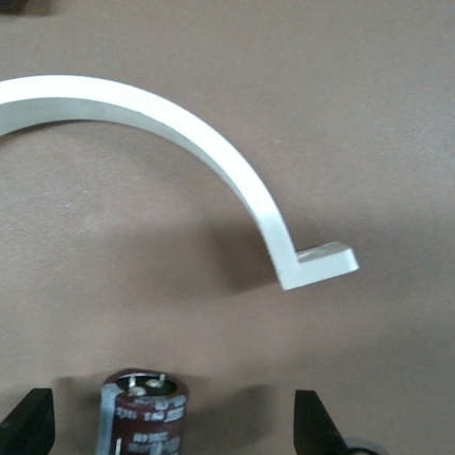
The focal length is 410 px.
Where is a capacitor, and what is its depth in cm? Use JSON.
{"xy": [143, 439], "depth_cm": 13.0}
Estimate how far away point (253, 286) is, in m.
0.156
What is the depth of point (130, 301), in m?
0.156
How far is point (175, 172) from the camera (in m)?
0.153
